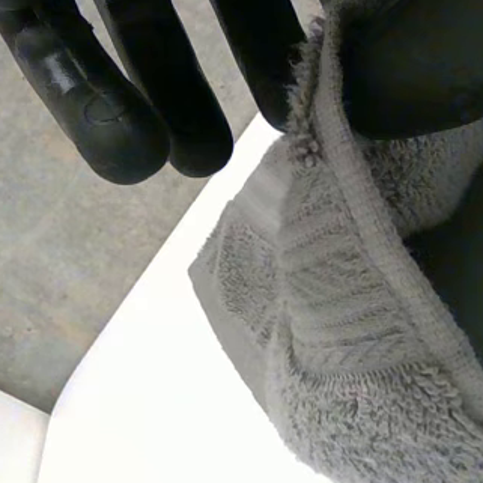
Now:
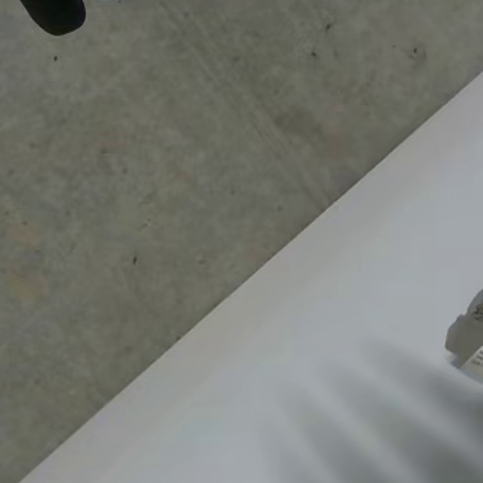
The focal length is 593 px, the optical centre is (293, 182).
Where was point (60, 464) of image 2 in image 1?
[143, 290]
